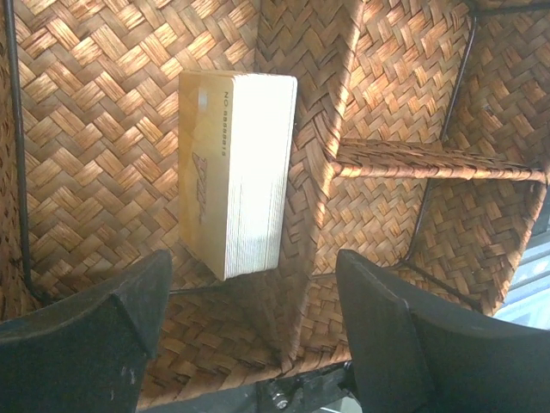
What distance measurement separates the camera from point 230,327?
0.630 feet

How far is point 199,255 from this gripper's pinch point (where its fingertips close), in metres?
0.04

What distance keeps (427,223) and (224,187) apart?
18.7 cm

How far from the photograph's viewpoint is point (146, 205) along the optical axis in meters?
0.19

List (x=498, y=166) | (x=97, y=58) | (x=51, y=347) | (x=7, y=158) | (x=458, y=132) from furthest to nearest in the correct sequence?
(x=458, y=132) > (x=498, y=166) > (x=97, y=58) > (x=7, y=158) > (x=51, y=347)

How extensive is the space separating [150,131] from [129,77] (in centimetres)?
2.6

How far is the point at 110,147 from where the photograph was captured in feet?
0.56

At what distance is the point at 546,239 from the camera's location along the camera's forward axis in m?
0.41

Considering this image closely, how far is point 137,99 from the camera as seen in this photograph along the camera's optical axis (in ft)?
0.55

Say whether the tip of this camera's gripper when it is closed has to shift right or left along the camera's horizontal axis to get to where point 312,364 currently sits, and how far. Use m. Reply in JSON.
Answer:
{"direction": "right", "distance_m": 0.032}

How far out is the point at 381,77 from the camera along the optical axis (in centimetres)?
22.8

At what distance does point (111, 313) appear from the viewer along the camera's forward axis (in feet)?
0.28

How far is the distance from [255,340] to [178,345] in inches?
1.49

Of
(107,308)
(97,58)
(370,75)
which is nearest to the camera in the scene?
(107,308)

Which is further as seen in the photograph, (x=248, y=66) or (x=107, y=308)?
(x=248, y=66)

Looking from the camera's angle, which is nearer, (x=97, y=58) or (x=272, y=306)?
(x=97, y=58)

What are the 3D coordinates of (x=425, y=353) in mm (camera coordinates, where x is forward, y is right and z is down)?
(72, 29, 28)

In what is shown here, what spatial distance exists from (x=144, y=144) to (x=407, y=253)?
212 mm

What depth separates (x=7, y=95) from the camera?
134 mm

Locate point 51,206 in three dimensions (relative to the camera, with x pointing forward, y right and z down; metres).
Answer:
(0.168, -0.104, 0.000)

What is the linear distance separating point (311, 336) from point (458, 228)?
5.23 inches

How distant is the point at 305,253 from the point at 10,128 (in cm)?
12.4

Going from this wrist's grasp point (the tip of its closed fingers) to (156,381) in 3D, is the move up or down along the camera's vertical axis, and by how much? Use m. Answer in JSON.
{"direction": "down", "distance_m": 0.052}

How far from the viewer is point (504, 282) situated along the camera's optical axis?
0.755 feet

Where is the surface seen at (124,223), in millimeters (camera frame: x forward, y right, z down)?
(186, -77, 9)

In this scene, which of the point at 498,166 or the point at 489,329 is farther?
the point at 498,166

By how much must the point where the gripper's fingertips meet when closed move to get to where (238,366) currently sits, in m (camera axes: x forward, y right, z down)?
(0.016, -0.002, 0.052)
